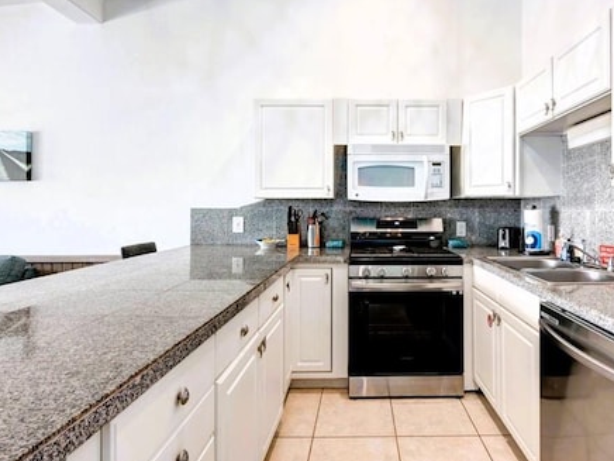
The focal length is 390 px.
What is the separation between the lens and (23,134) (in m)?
3.44

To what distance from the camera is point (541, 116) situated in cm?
200

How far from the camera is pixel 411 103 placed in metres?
2.68

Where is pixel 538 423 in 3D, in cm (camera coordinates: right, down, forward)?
(95, 79, 150)

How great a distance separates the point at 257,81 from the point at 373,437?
8.72 ft

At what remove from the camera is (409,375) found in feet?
8.06

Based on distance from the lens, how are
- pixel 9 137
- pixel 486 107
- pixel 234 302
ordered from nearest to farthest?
pixel 234 302 < pixel 486 107 < pixel 9 137

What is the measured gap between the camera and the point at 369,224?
9.81ft

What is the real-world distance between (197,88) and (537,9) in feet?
8.69

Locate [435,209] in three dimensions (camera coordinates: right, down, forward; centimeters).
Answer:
(105, -17, 303)

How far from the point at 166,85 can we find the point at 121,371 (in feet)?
9.89

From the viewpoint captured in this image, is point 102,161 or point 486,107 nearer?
point 486,107

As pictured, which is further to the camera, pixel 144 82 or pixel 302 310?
pixel 144 82

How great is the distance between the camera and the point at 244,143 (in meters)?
3.23

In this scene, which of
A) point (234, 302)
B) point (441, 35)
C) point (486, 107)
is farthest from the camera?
point (441, 35)

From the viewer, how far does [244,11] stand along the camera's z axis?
3175mm

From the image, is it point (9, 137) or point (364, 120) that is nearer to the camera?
point (364, 120)

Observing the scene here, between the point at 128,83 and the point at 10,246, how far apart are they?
163 cm

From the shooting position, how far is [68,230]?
137 inches

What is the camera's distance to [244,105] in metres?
3.21

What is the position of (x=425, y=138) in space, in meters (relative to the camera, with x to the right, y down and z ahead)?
(0.86, -0.66, 2.69)

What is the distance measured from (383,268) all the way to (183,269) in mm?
1188

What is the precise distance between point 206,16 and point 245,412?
3005 mm
